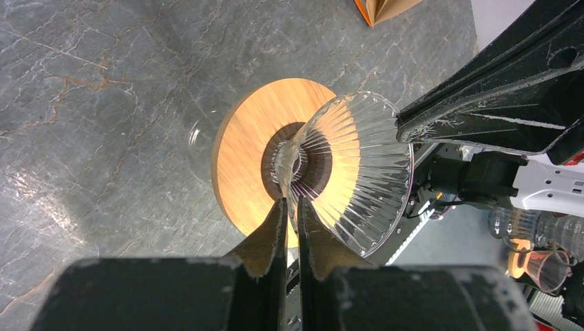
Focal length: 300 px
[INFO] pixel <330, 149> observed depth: 20.8 centimetres
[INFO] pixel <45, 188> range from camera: 24.5 centimetres
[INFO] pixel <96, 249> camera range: 27.2 centimetres
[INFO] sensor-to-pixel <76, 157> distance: 25.4 centimetres
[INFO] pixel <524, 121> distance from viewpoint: 15.3 centimetres
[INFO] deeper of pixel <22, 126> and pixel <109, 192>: pixel <109, 192>
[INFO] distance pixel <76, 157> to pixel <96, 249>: 8.6 centimetres
